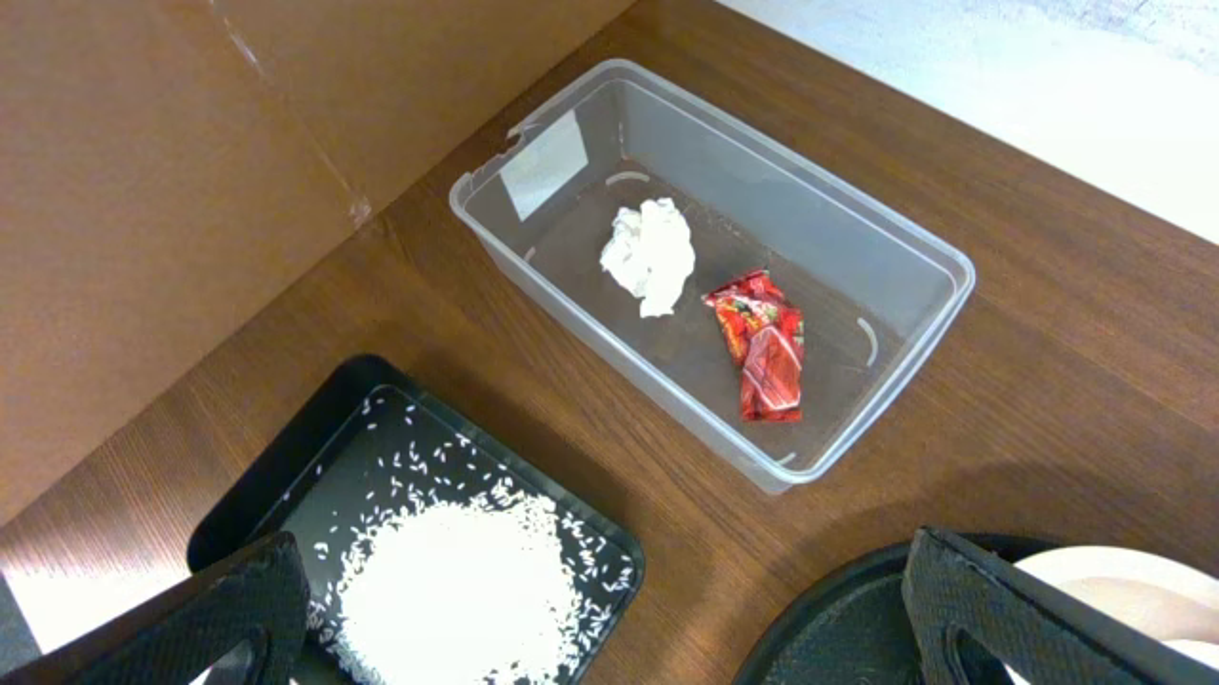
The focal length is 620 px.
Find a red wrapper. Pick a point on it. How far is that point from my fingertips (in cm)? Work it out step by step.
Where the fingertips would meet: at (606, 563), depth ≈ 9.5 cm
Red wrapper: at (759, 316), depth ≈ 44.2 cm
Ahead = object depth - fingertip depth = 44.2 - 9.5 = 34.7 cm
Right of the fingertips ≈ 10.5 cm
Down from the fingertips ≈ -5.3 cm
Straight-line distance = √(ahead² + right² + down²) = √(34.7² + 10.5² + (-5.3)²) = 36.6 cm
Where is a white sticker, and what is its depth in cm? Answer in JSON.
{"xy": [553, 158], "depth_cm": 50.7}
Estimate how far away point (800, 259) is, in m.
0.49
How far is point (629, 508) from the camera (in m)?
0.43
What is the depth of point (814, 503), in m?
0.42
